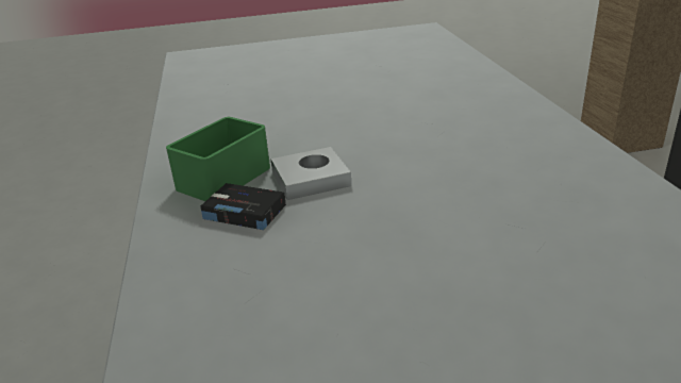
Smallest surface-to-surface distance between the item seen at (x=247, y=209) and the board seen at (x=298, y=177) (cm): 1.0
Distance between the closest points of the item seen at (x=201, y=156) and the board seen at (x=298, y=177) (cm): 0.8
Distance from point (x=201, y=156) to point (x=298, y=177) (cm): 10.1
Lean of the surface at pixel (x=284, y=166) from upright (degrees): 90
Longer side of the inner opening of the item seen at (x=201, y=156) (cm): 8.9
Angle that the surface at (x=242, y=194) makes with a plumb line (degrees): 90
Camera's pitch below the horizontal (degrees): 30
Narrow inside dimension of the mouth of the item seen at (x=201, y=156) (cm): 5.6
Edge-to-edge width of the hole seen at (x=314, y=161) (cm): 3.4
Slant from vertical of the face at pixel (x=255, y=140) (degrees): 0
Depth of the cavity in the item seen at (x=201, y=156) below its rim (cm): 4.8
